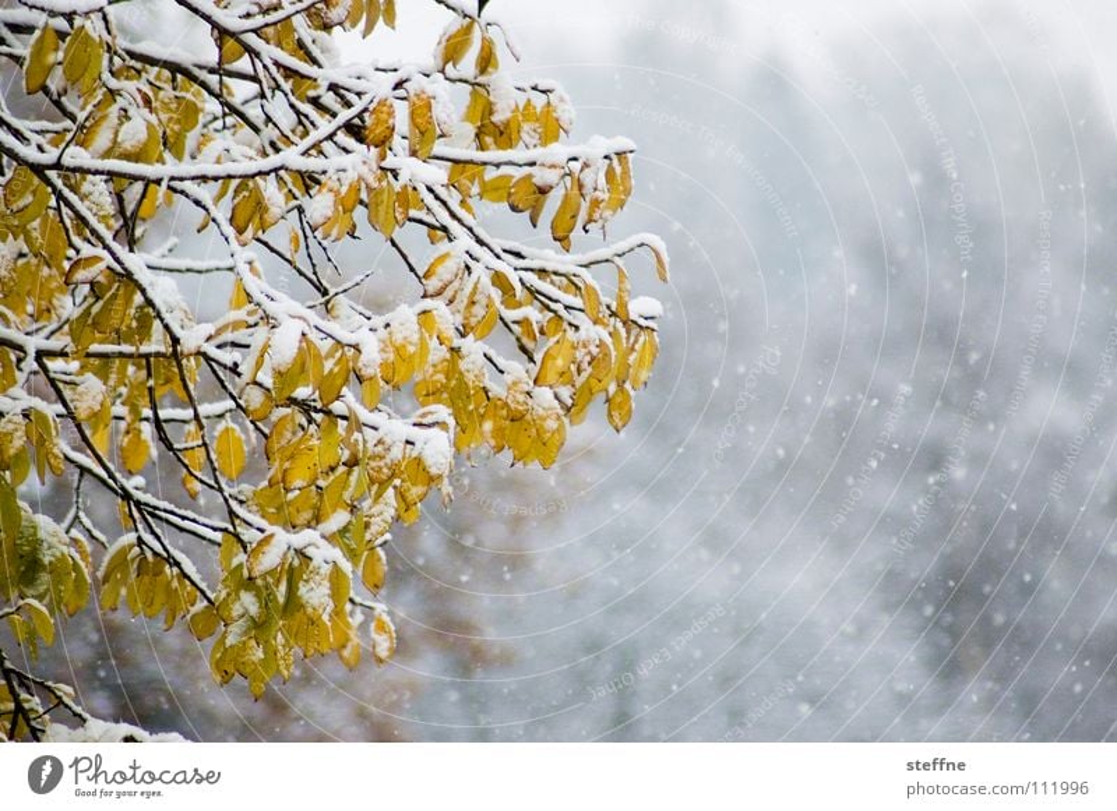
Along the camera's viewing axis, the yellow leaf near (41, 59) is 1.8 meters out.
